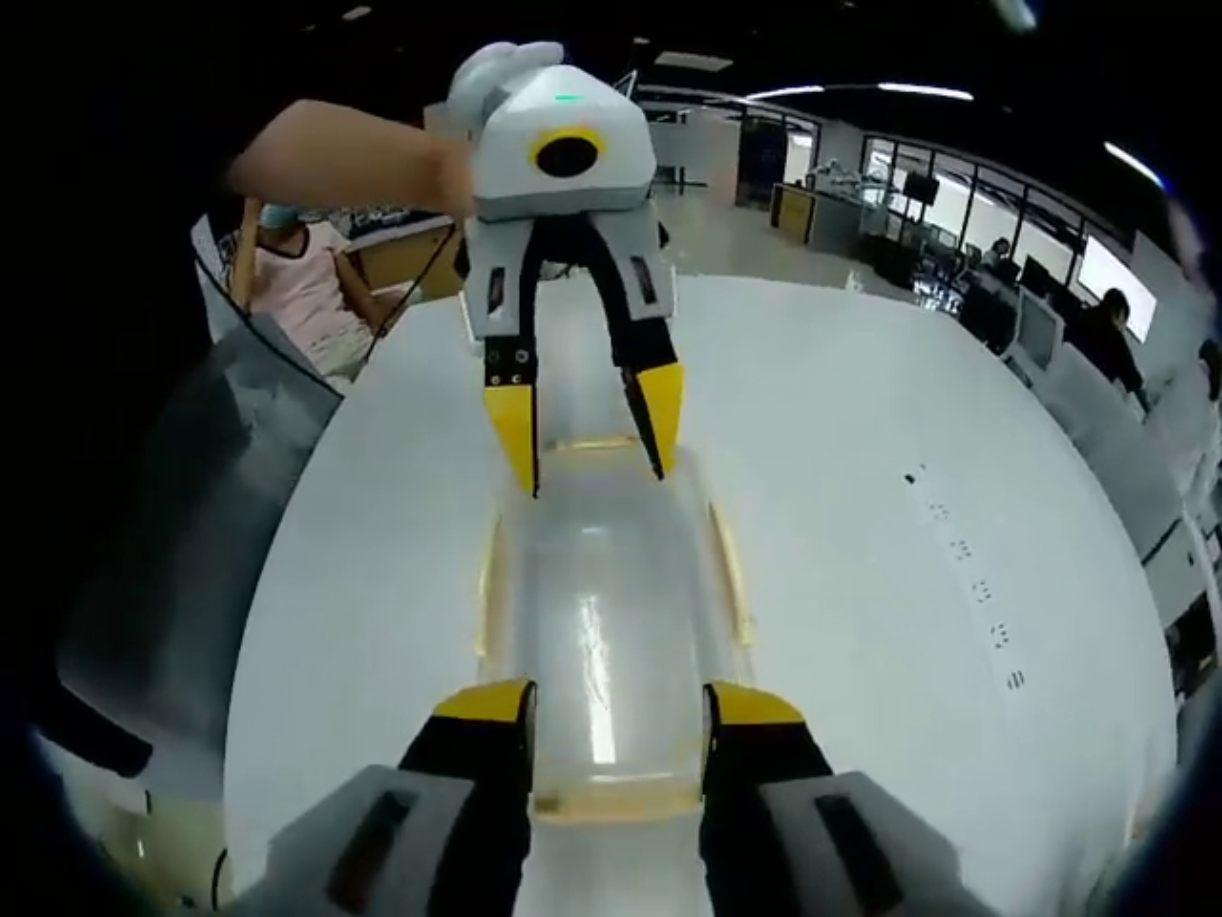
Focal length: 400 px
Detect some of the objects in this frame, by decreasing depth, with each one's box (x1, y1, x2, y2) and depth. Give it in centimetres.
1. office desk: [769, 183, 817, 245], 368.2 cm
2. office desk: [808, 189, 863, 258], 344.9 cm
3. office desk: [346, 216, 462, 300], 145.6 cm
4. clear plastic container: [481, 439, 750, 823], 24.6 cm

